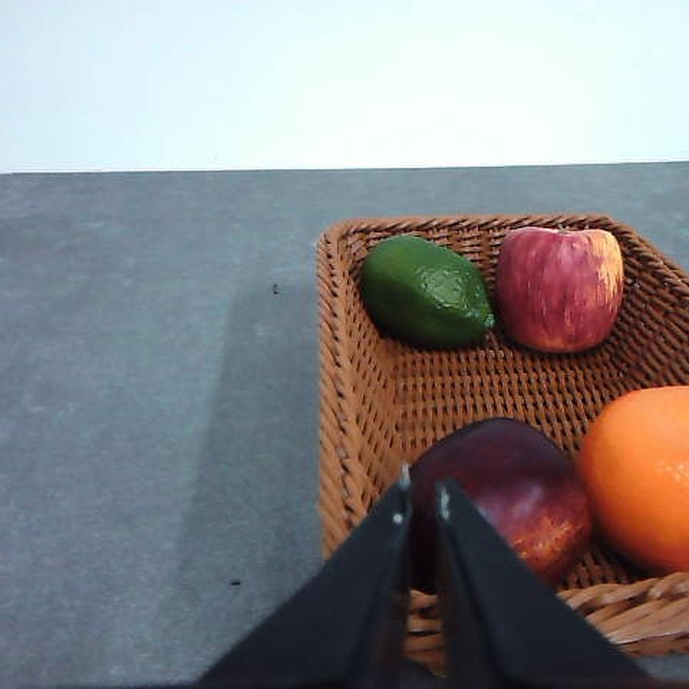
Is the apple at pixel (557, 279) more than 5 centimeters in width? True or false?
true
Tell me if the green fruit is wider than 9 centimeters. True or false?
false
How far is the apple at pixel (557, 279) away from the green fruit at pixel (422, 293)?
7.2 centimeters
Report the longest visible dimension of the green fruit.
8.1 centimeters
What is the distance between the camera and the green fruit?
35.2 centimeters
